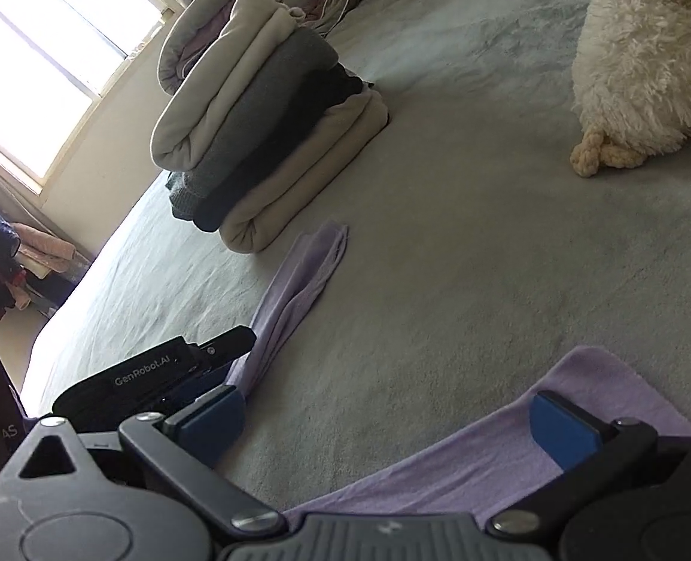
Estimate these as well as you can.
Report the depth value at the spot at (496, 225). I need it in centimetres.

20.9cm

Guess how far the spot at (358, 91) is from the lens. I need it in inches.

13.5in

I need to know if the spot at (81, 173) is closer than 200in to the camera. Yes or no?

Yes

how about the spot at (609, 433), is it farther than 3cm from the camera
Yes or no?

Yes

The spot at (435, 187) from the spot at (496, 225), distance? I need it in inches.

2.6in

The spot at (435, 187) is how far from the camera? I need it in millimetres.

264mm

